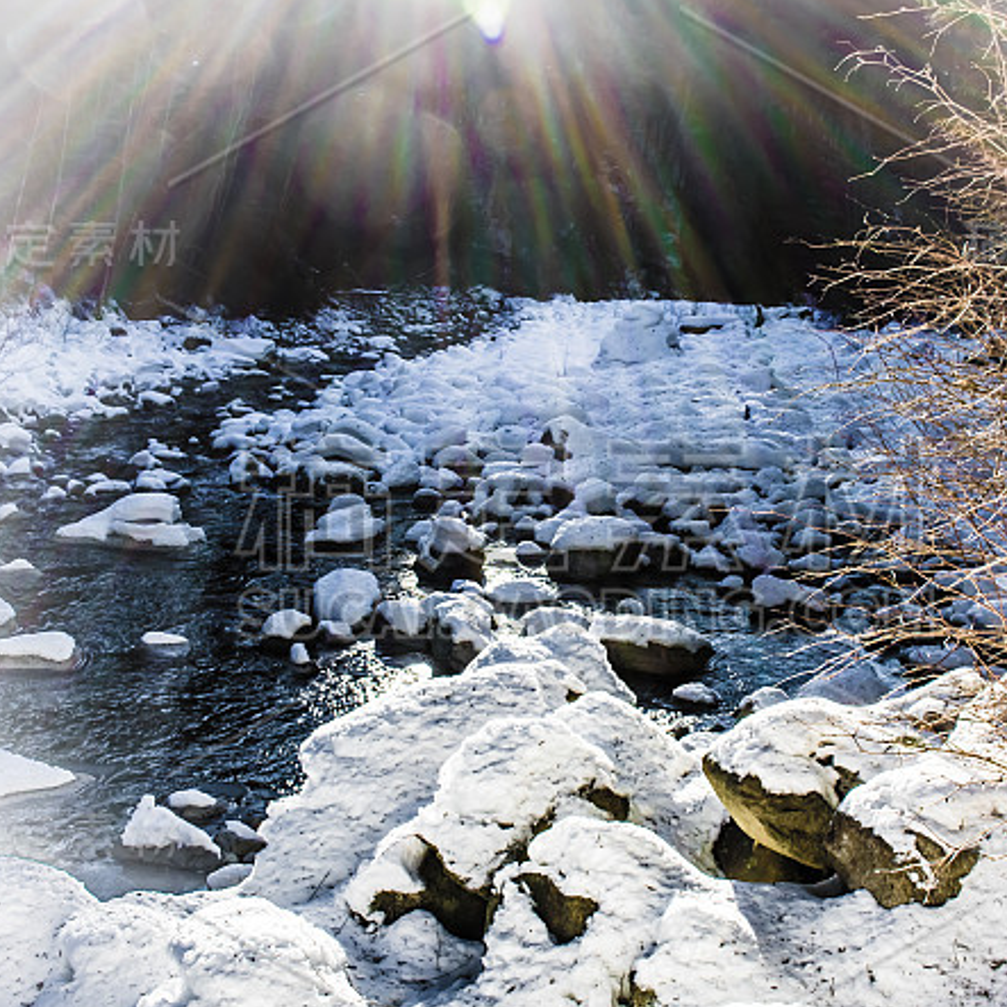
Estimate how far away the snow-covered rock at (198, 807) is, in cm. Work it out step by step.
Endpoints: (166, 795), (222, 813)
True size ≈ 24.6 cm
Size in the image = √((222 − 166)² + (813 − 795)²) = 59 px
Focal length ≈ 960 px
Depth = focal length × true size ÷ size in the image = 960 × 24.6 ÷ 59 = 400.3 cm
